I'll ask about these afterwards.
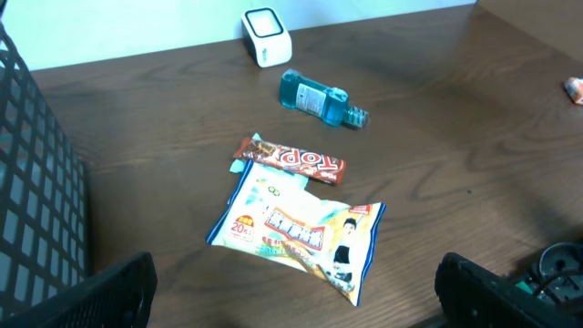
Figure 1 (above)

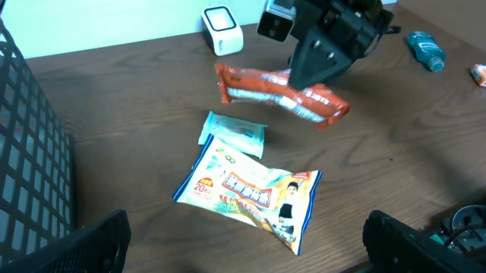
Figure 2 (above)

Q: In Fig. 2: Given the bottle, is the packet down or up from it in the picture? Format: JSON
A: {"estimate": "down"}
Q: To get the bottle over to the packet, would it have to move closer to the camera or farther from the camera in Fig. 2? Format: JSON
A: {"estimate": "closer"}
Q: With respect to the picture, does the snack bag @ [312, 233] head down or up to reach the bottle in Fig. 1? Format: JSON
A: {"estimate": "up"}
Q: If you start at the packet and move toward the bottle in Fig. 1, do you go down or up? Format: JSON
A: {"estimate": "up"}
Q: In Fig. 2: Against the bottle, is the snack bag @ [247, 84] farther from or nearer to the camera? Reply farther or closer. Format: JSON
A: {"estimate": "closer"}
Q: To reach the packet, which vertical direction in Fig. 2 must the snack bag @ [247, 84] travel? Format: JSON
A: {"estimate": "down"}
